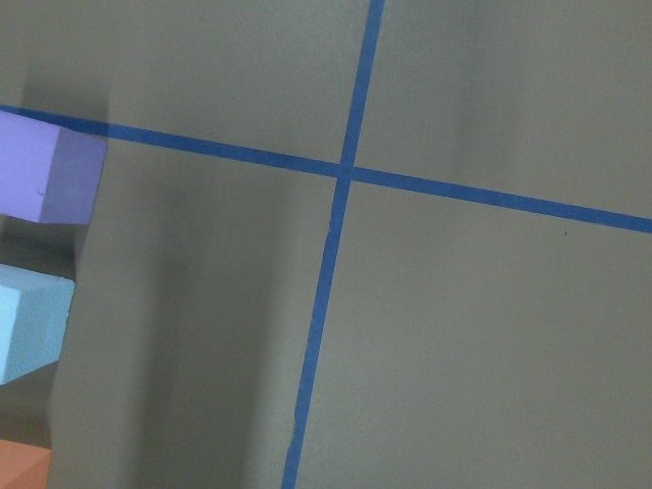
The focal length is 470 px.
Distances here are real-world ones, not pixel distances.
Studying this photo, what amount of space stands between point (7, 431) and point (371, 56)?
385mm

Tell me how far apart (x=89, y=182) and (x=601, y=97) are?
37.1 centimetres

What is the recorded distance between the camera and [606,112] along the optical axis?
13.32 inches

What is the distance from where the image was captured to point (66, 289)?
336 mm

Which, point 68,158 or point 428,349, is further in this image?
point 428,349

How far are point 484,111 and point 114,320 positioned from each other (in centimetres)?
31.0

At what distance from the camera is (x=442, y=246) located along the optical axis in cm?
34.2

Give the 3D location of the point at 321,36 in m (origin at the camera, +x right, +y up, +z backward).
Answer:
(-0.003, 0.149, -0.339)

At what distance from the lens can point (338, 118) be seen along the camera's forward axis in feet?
1.12

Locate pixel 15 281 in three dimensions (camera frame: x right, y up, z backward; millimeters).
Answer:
(-198, -25, -299)

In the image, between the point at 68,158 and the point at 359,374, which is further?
the point at 359,374

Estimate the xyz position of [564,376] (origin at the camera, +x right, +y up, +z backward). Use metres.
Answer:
(0.175, -0.098, -0.343)

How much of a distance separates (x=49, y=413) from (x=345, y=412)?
8.65 inches

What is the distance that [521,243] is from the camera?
0.34 meters

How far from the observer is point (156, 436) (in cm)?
34.7

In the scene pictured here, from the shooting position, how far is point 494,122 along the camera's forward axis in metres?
0.34

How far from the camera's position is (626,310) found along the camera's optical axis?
342 millimetres

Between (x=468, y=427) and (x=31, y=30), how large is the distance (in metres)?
0.43

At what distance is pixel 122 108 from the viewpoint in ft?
1.12

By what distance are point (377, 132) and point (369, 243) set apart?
0.08 metres
